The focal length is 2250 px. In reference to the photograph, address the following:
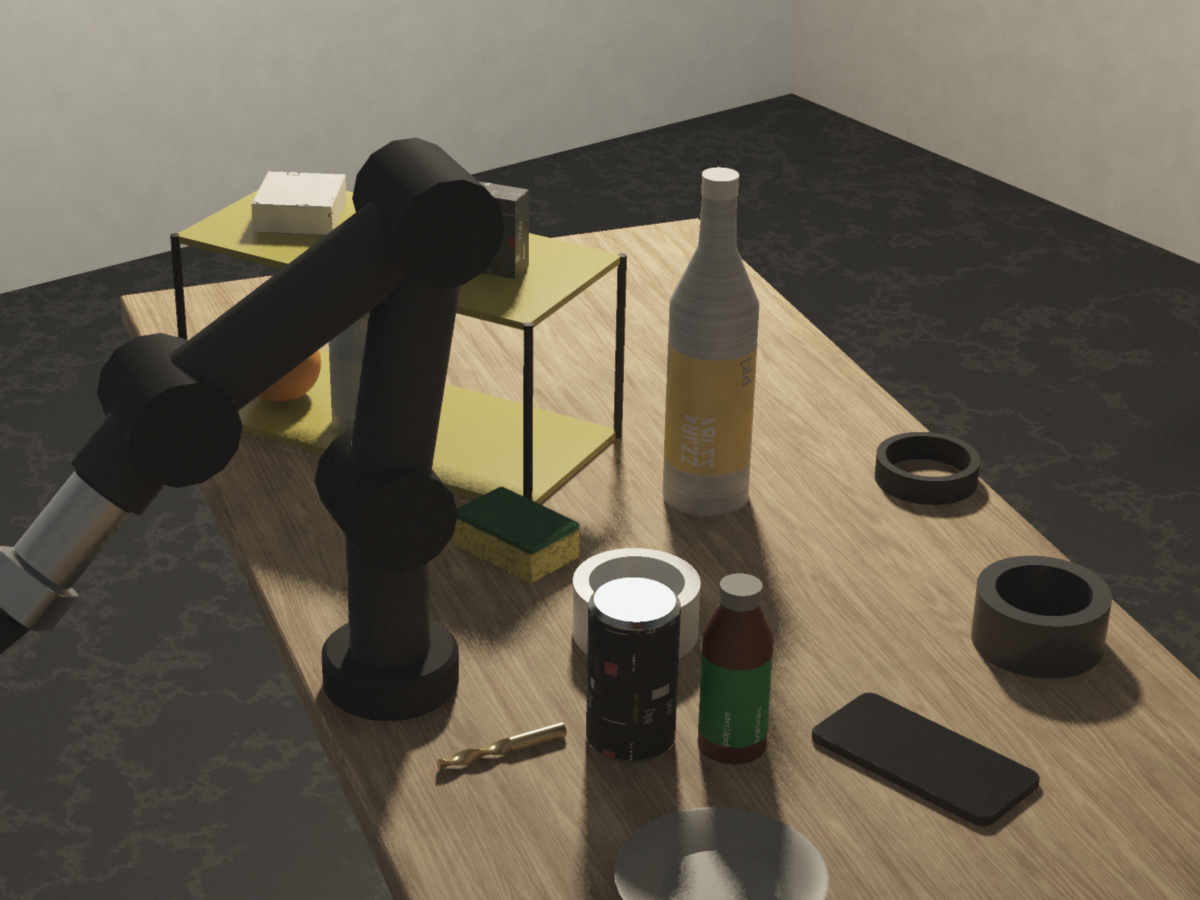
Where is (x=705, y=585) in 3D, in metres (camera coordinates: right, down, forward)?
(0.087, 0.111, 1.850)

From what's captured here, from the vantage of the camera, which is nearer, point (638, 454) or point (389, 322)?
point (389, 322)

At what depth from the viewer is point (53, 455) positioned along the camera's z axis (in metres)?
3.671

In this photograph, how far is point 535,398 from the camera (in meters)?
2.141

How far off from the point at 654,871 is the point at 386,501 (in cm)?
31.9

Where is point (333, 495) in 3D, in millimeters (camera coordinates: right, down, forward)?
(-192, 33, 1623)

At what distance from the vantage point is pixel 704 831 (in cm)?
154.8

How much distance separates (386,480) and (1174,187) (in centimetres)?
318.6

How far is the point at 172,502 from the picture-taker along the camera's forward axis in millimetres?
3543

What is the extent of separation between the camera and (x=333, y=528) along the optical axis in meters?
1.920

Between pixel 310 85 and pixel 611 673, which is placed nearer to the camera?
pixel 611 673

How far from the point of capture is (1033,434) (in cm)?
380.0

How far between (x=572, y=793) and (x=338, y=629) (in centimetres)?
24.0

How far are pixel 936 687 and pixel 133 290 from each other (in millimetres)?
2805

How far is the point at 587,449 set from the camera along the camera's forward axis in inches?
80.24

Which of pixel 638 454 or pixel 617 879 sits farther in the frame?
pixel 638 454

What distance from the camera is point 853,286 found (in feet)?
14.181
